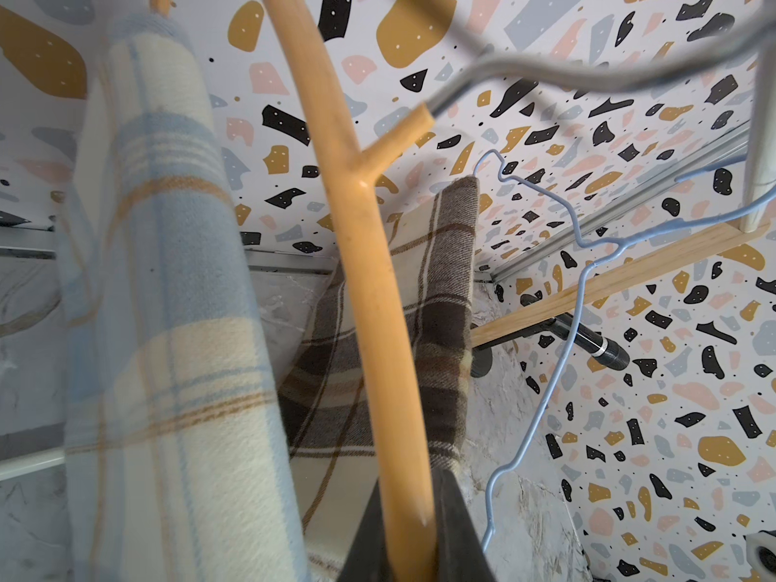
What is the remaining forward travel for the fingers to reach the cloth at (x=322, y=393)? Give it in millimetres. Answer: 231 millimeters
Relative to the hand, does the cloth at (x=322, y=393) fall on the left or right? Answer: left
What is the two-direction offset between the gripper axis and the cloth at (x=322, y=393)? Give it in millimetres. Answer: 111 millimeters left, then 170 millimeters down
